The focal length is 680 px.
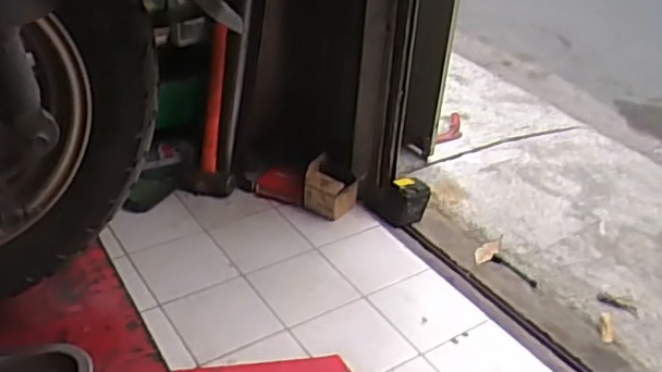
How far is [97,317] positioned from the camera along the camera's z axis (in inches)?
28.76

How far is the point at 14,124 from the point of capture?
511 mm

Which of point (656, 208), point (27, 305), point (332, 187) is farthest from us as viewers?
point (656, 208)

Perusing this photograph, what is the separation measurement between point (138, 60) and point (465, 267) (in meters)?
1.355

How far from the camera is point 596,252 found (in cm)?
194.9

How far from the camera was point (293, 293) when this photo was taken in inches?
61.51

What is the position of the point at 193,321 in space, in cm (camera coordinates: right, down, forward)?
(-30.2, 29.8, 148.5)

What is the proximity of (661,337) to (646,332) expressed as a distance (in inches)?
1.43

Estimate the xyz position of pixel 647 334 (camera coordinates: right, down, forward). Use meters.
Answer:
(0.774, 0.364, 1.655)

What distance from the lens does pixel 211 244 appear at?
1722 mm

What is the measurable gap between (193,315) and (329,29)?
0.779 meters

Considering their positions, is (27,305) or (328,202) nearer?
(27,305)

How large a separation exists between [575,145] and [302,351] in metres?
1.644

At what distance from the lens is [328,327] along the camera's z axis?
1.476m

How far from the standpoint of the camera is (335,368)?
1345 millimetres

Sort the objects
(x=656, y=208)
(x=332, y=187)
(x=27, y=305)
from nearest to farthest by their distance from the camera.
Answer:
(x=27, y=305), (x=332, y=187), (x=656, y=208)

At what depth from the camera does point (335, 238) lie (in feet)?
5.789

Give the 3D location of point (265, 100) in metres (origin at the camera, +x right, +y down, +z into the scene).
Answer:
(-0.186, -0.241, 1.910)

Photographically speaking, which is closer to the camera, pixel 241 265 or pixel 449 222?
pixel 241 265

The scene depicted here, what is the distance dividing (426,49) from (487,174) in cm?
48.1

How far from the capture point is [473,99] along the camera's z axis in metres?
2.853

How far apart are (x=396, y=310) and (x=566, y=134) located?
1484 mm

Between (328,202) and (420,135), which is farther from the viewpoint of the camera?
(420,135)
